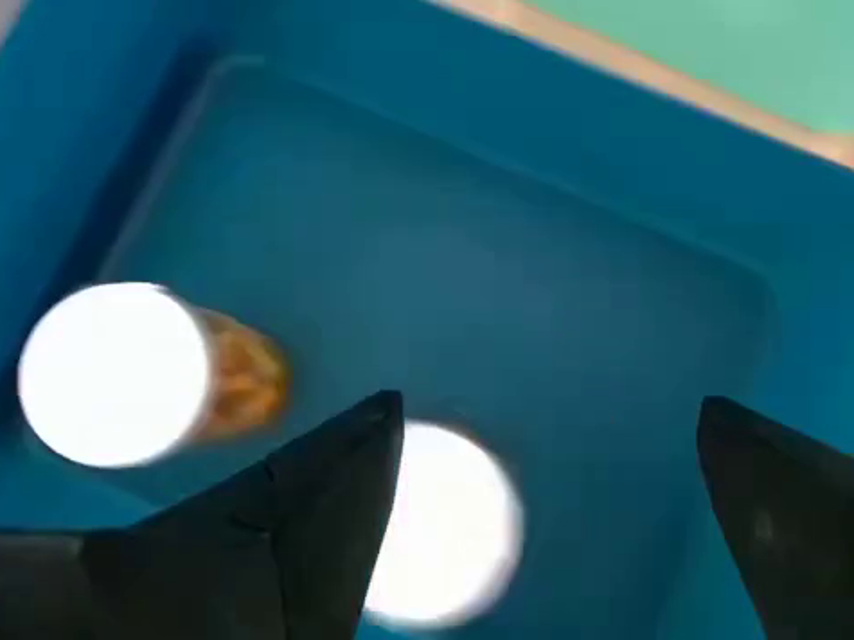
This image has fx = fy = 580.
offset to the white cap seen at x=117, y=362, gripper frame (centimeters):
left: 9.9; up: 0.0; forward: 2.7
